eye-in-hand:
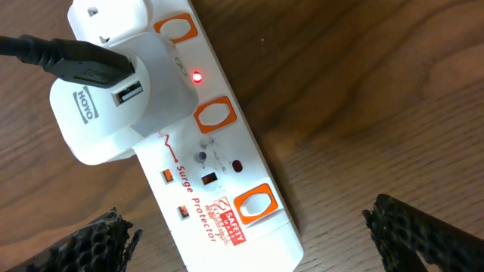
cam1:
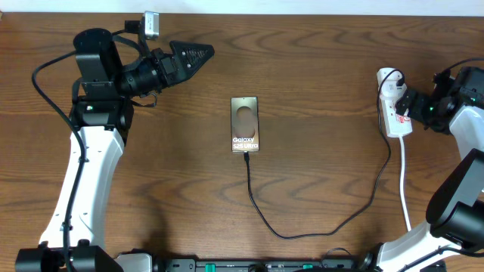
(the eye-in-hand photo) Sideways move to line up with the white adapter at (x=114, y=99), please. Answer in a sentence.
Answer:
Relative to the jaws, the side-to-side position of the white adapter at (x=114, y=99) is 5.4 cm to the left.
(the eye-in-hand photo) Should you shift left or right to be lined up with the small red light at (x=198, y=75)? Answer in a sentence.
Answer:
The side of the gripper that the small red light at (x=198, y=75) is on is the left.
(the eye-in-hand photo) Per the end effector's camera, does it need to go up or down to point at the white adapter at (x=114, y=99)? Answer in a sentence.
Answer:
The gripper, to aim squarely at the white adapter at (x=114, y=99), must move in the image up.
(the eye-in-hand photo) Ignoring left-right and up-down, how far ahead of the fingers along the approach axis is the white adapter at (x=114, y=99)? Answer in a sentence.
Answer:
Depth-wise, along the approach, the white adapter at (x=114, y=99) lies in front of the fingers by 3.0 cm.
